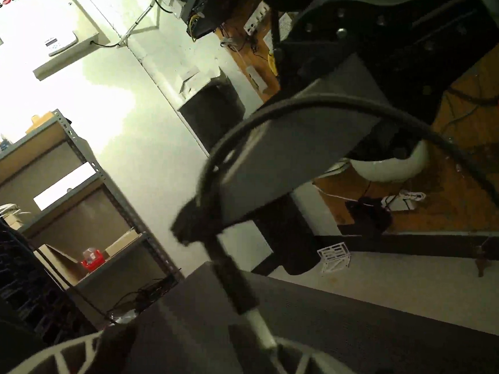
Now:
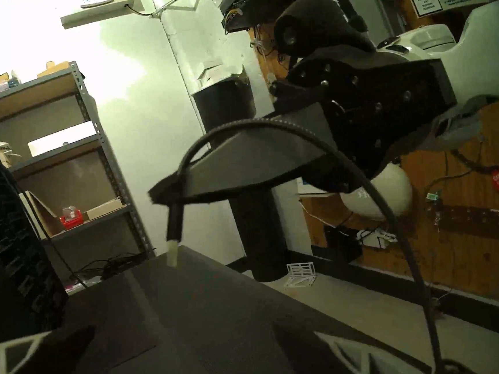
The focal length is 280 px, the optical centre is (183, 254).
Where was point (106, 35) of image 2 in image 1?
[81, 76]
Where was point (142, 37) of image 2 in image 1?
[116, 67]
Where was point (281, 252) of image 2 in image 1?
[311, 240]
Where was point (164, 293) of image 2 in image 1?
[199, 319]
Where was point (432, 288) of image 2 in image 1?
[472, 237]
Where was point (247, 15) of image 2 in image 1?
[210, 16]
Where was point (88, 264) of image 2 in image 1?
[119, 301]
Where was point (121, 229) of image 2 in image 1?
[143, 257]
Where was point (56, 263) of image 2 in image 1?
[86, 309]
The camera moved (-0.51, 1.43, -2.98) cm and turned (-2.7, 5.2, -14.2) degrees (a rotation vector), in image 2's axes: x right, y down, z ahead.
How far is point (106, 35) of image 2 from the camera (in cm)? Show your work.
In image 1: (81, 76)
Lens distortion: too large to triangulate
Depth by eye ≈ 151.3 cm
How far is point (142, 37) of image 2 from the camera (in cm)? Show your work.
In image 1: (116, 67)
Lens distortion: too large to triangulate
Depth by eye ≈ 157.8 cm
